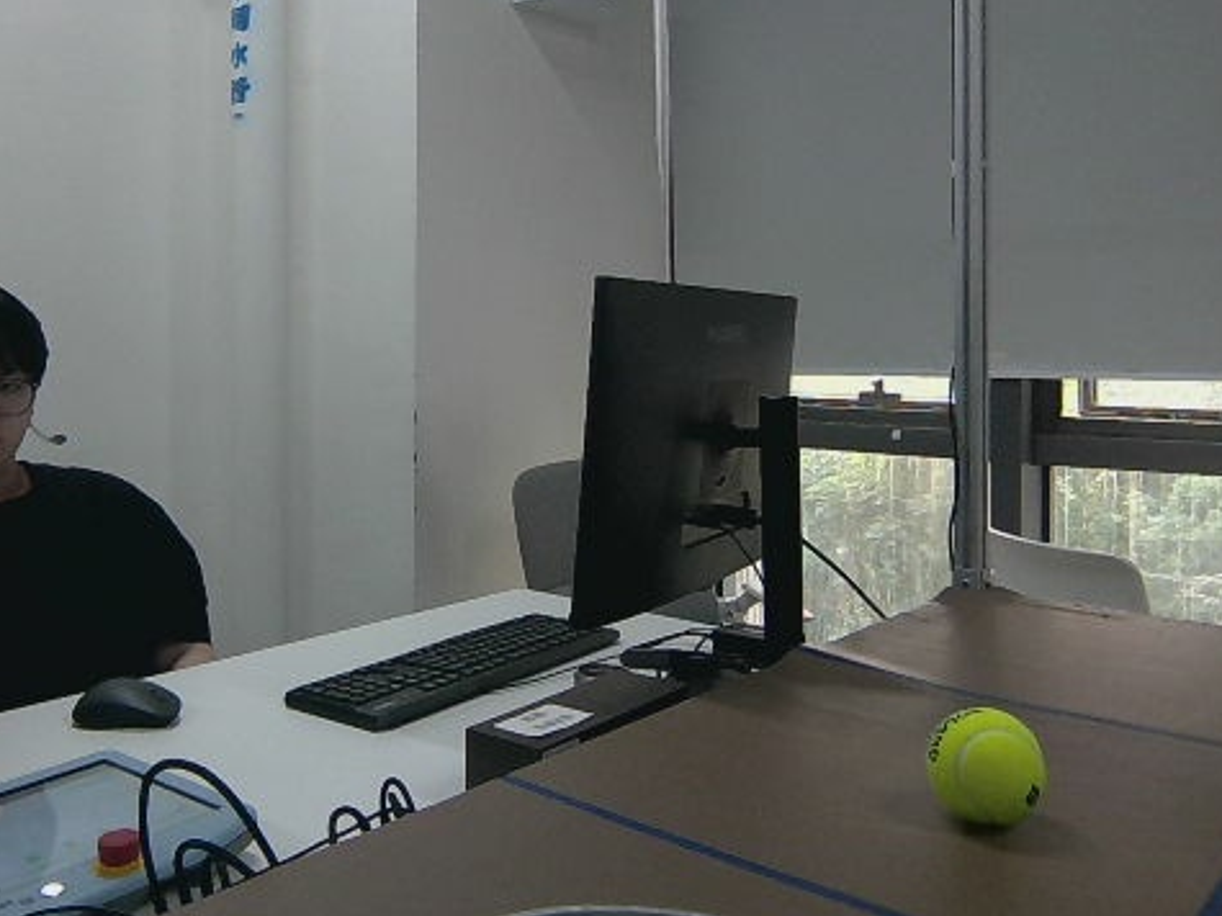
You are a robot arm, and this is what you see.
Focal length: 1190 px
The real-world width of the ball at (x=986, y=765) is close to 6.7 cm.
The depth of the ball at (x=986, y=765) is 70.3 cm.
